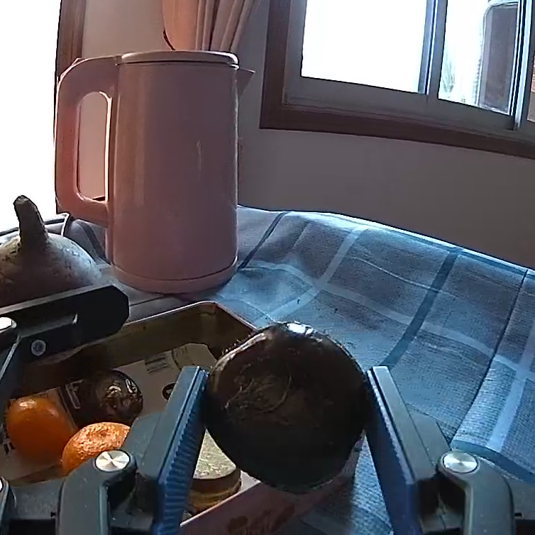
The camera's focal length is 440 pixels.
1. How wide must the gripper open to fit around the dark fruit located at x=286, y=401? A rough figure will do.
4 centimeters
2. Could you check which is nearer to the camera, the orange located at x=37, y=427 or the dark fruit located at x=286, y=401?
the dark fruit
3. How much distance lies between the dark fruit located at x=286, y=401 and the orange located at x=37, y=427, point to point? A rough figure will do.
16 centimeters
